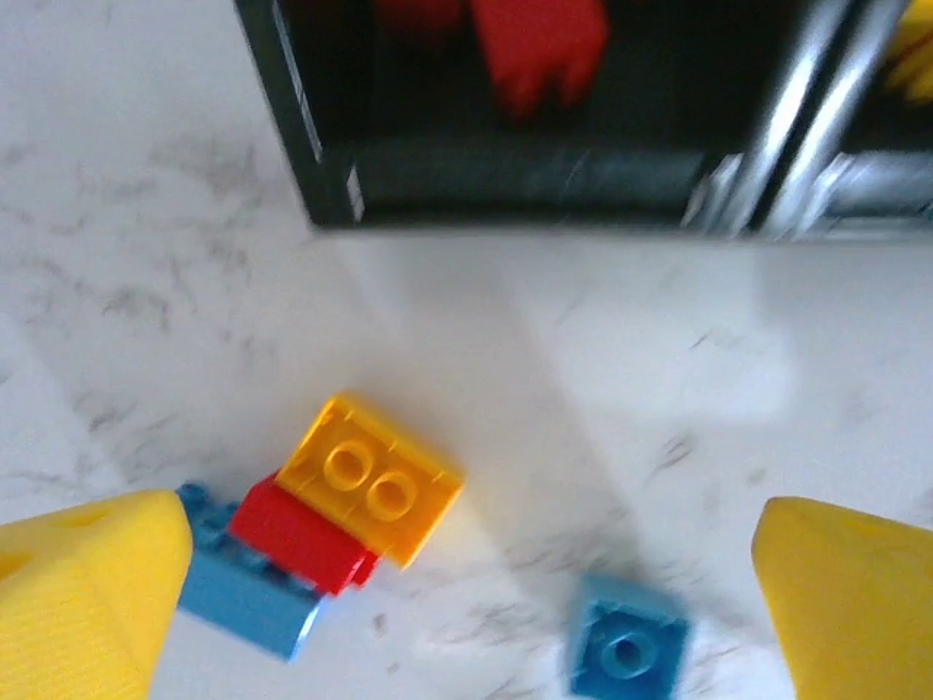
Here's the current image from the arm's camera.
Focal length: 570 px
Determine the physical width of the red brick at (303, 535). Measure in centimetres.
1.9
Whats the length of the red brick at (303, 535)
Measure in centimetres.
4.0
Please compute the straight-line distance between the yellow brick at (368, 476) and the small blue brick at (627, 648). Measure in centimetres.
9.4
